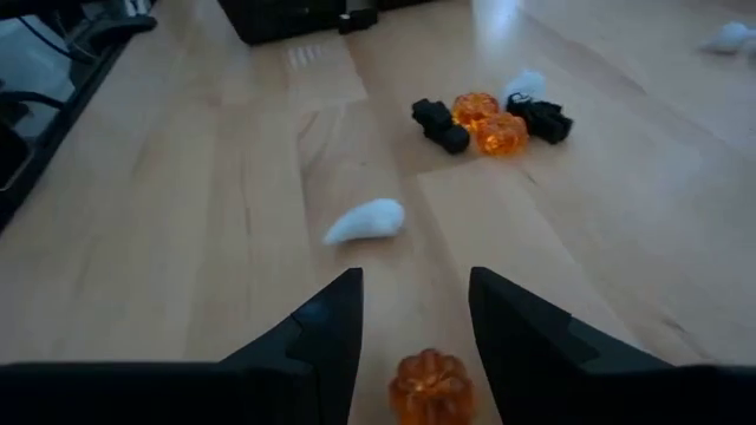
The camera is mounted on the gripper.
### First claim: the orange rounded decoration located at x=431, y=385 is nearer the camera than the white ghost located at x=373, y=220. Second claim: the white ghost located at x=373, y=220 is nearer the camera than the orange rounded decoration located at x=431, y=385. Which is true, the first claim or the second claim? Answer in JSON.
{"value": "the first claim"}

### Moving straight at a fixed speed, which of the white ghost located at x=373, y=220 or the orange rounded decoration located at x=431, y=385 would take the camera fewer seconds to touch? Answer in JSON.
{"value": "the orange rounded decoration"}

